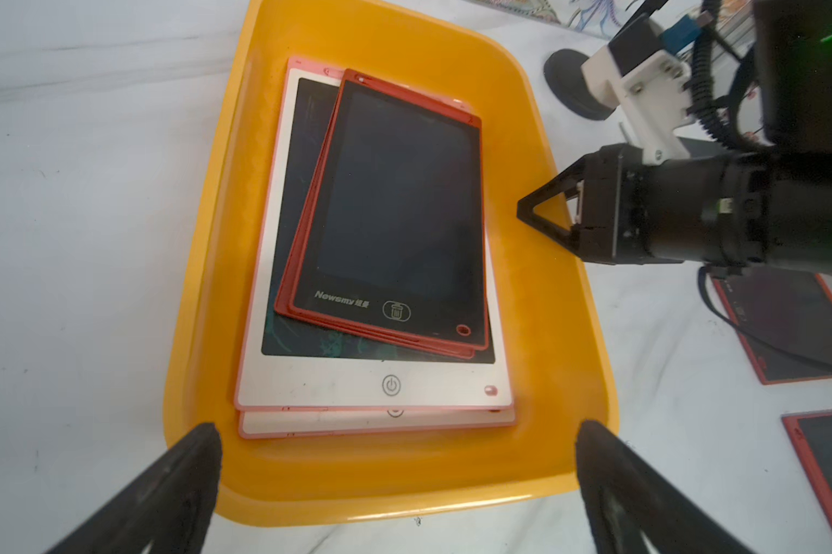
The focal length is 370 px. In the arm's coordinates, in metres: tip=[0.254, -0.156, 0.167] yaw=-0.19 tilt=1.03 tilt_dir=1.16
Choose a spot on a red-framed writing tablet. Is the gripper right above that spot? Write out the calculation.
Red-framed writing tablet: at (398, 207)
Spot straight below the gripper: (320, 454)
Error right in the picture ≈ 0.041 m
Error up in the picture ≈ 0.158 m
Picture right, in the arm's axes = (cos(yaw), sin(yaw)) = (cos(-0.19), sin(-0.19)) = (0.982, -0.189)
Picture up, in the arm's axes = (-sin(yaw), cos(yaw)) = (0.189, 0.982)
Move = error right × picture right + error up × picture up = 0.041 × (0.982, -0.189) + 0.158 × (0.189, 0.982) = (0.070, 0.147) m
Goal = tip + move = (0.254, -0.156) + (0.070, 0.147) = (0.324, -0.009) m
Length of the move = √(0.070² + 0.147²) = 0.163 m
Lined up (within 0.02 m)? 0.163 ≥ 0.02, so no
